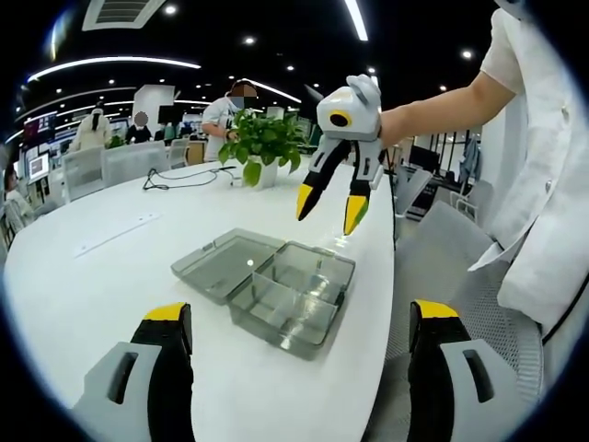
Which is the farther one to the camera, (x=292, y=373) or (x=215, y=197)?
(x=215, y=197)

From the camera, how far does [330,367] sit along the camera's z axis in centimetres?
16.6

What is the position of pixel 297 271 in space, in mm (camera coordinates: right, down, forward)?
(-2, 87, 321)

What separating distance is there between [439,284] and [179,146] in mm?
3142

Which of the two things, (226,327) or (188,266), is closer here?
(226,327)

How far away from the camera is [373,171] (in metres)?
0.222

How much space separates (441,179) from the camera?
2.442m

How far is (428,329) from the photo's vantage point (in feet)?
0.204

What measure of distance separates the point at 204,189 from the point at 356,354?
2.325 ft

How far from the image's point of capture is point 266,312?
233mm

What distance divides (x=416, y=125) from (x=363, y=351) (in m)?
0.339

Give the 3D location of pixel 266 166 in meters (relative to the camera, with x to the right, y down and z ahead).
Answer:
(-0.122, -0.202, 0.703)

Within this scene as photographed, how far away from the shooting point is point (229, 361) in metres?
0.159

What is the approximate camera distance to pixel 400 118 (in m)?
0.239

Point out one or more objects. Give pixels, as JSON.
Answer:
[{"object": "box", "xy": [293, 293]}]

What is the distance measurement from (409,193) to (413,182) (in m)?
0.168

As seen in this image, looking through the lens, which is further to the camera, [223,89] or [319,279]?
[223,89]

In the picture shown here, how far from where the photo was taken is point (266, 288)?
0.763 ft
